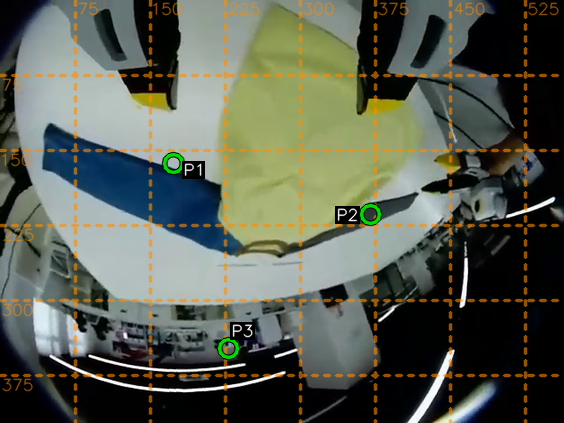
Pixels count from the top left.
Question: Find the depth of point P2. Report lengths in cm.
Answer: Point P2 sits about 45.5 centimeters away.

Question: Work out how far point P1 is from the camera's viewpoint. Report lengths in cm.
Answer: Roughly 20.2 centimeters from the viewpoint.

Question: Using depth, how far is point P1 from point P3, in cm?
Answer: Estimated: 657.9 centimeters.

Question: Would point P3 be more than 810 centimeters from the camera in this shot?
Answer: no

